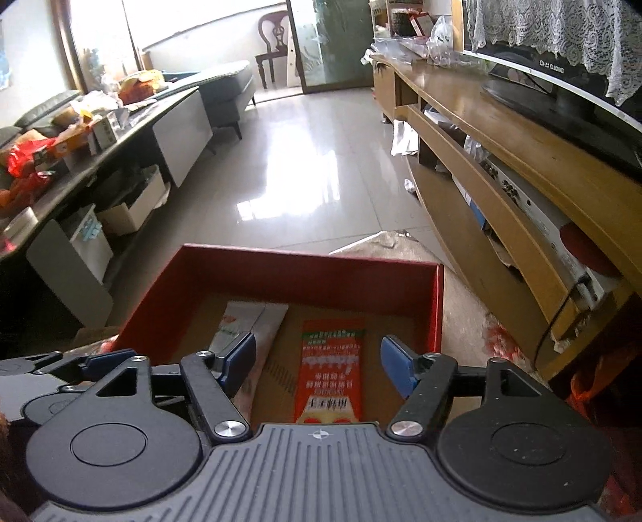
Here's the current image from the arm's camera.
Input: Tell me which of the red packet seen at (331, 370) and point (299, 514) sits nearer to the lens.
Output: point (299, 514)
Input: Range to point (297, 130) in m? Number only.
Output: 1.516
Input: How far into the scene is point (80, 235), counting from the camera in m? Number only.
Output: 0.540
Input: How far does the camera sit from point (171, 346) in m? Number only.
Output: 0.296
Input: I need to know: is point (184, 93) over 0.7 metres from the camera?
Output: Yes.
